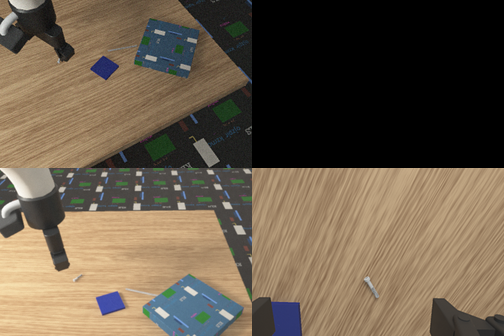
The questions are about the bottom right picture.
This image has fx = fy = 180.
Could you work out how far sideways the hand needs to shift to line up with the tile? 8.2 cm left
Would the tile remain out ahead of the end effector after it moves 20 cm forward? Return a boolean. false
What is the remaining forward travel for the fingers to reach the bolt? 8.8 cm
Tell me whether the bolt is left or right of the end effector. right
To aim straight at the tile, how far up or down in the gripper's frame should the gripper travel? 6.3 cm down
